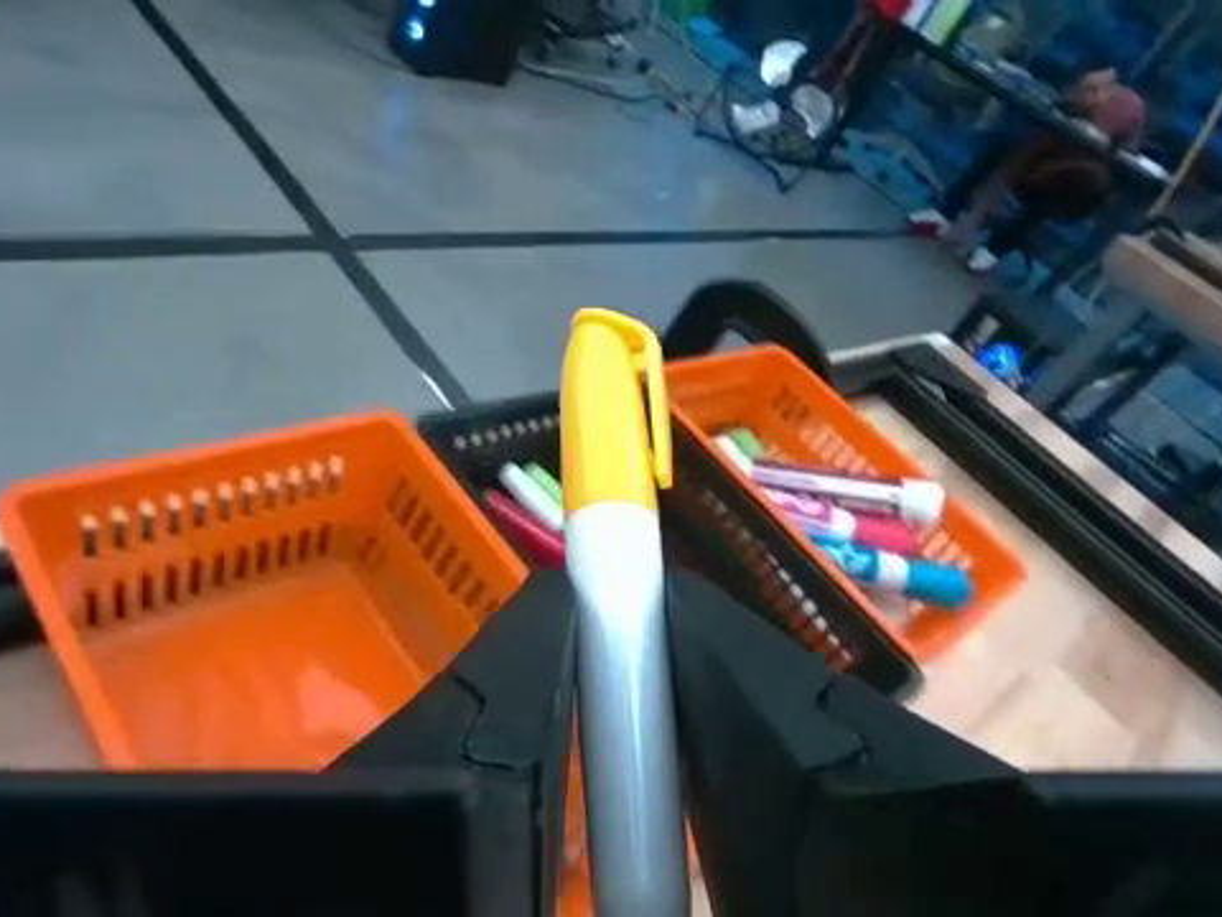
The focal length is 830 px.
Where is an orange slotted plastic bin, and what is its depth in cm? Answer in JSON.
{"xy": [271, 571], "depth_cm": 25.5}
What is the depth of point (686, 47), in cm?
468.7
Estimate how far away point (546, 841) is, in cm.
6.5
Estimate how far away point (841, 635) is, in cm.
28.5
